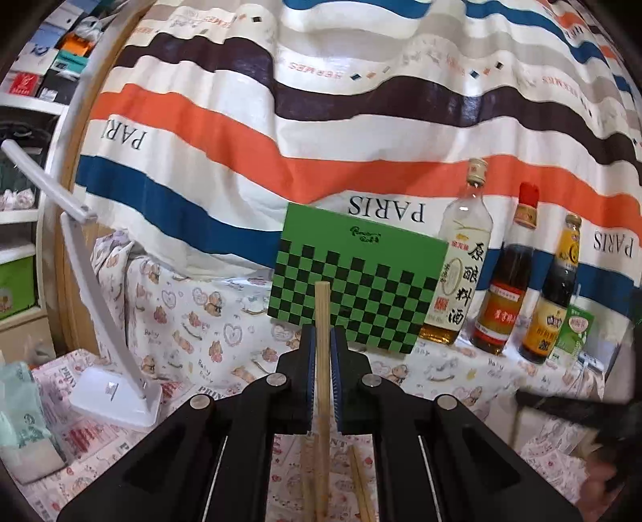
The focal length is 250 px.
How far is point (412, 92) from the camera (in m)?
0.245
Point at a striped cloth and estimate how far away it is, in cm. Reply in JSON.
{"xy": [281, 121], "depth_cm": 30.9}
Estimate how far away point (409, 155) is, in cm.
30.6
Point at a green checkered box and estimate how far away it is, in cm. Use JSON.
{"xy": [357, 281], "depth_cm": 25.0}
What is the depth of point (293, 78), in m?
0.305
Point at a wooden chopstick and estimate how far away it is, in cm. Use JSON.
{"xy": [322, 317], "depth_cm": 12.1}
